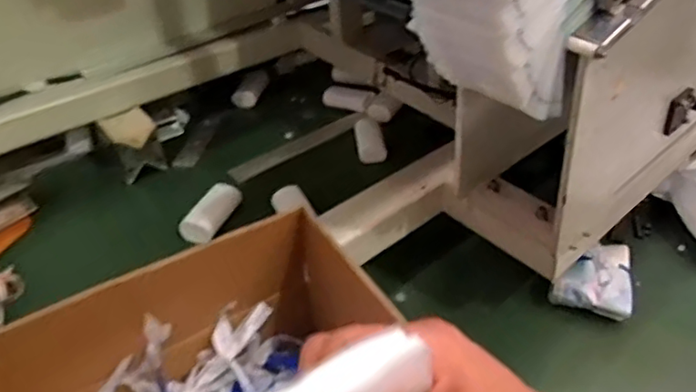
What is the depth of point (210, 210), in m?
1.179
